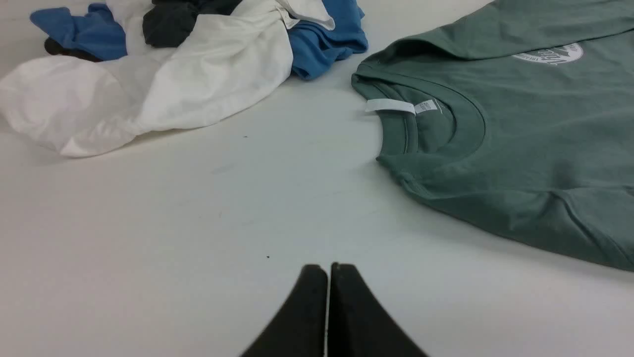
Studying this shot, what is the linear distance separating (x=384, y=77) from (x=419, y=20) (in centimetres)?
17.2

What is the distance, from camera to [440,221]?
0.303m

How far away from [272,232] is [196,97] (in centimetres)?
17.9

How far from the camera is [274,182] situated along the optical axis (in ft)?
1.138

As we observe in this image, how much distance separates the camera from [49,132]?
1.301 feet

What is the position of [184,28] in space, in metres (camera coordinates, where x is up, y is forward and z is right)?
(0.176, 0.507, -0.151)

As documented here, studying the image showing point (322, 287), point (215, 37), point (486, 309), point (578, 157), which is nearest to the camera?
point (322, 287)

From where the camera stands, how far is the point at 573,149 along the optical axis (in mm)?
327

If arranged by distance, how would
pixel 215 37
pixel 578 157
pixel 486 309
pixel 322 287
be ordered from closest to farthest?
pixel 322 287 < pixel 486 309 < pixel 578 157 < pixel 215 37

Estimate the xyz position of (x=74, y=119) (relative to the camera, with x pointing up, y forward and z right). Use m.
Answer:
(0.059, 0.411, -0.223)

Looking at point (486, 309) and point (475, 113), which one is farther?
point (475, 113)

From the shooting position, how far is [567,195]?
283mm

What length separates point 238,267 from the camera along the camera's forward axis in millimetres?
286

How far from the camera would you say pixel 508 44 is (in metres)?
0.459

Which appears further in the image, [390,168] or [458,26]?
[458,26]

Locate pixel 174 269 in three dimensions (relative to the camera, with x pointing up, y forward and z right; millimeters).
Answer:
(-55, 290, -93)

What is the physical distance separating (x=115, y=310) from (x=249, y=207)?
10.9 cm

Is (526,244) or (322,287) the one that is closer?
(322,287)

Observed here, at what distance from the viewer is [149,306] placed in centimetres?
26.9

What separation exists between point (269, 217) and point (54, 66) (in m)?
0.283

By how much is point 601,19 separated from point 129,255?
0.529m

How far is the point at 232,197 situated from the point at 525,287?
207 mm

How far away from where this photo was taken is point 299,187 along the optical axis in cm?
34.1
